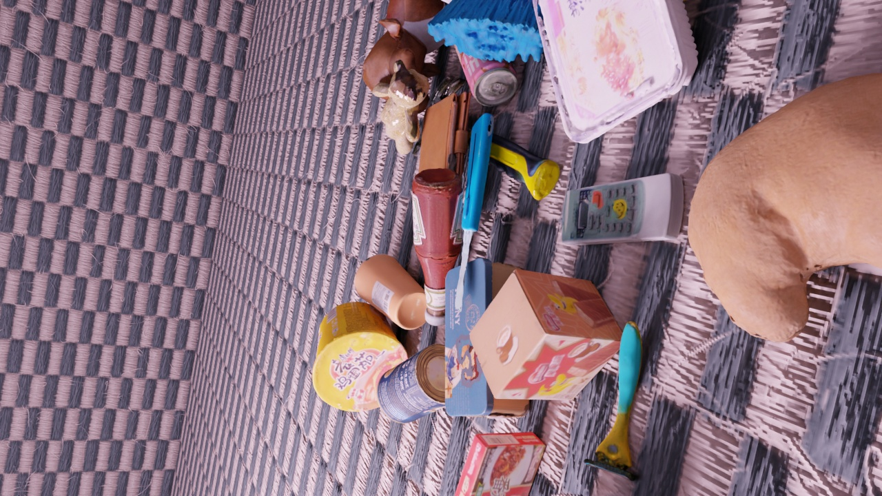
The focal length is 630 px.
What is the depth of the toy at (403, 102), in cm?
87.3
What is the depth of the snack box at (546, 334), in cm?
58.5
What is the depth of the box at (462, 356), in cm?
70.2
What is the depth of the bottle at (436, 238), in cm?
77.7
